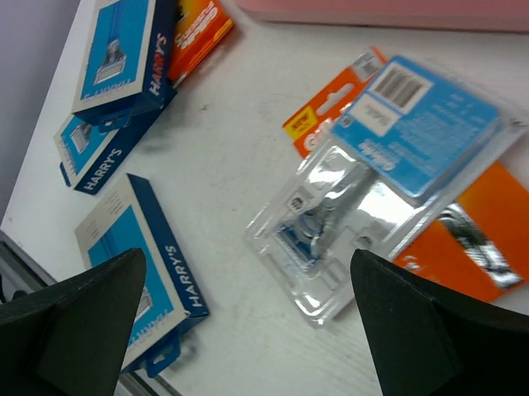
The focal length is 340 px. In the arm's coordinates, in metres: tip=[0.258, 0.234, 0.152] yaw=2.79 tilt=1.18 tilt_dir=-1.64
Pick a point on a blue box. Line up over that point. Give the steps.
Blue box: at (416, 125)
Going straight down, the gripper lands at: (339, 265)
Error right in the image: about 0.064 m
Error up in the image: about 0.085 m
Image right, in the arm's axes = (cos(yaw), sin(yaw)) = (cos(2.79), sin(2.79)) = (-0.939, 0.344)
Image up, in the arm's axes = (-sin(yaw), cos(yaw)) = (-0.344, -0.939)
Move = error right * image right + error up * image up = 0.064 * (-0.939, 0.344) + 0.085 * (-0.344, -0.939) = (-0.089, -0.058) m
New position = tip + move = (0.258, 0.234) + (-0.089, -0.058) = (0.169, 0.176) m
Distance to move = sqrt((-0.089)^2 + (-0.058)^2) = 0.106 m
Lined up to begin with (within 0.02 m)? 0.106 >= 0.02, so no
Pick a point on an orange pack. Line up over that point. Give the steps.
Orange pack: at (204, 22)
Going straight down, the gripper lands at: (339, 265)
Error right in the image: about -0.139 m
Error up in the image: about 0.276 m
Image right, in the arm's axes = (cos(yaw), sin(yaw)) = (cos(2.79), sin(2.79)) = (-0.939, 0.344)
Image up, in the arm's axes = (-sin(yaw), cos(yaw)) = (-0.344, -0.939)
Move = error right * image right + error up * image up = -0.139 * (-0.939, 0.344) + 0.276 * (-0.344, -0.939) = (0.036, -0.307) m
New position = tip + move = (0.258, 0.234) + (0.036, -0.307) = (0.294, -0.073) m
Distance to move = sqrt(0.036^2 + (-0.307)^2) = 0.309 m
Lined up to begin with (within 0.02 m)? 0.309 >= 0.02, so no
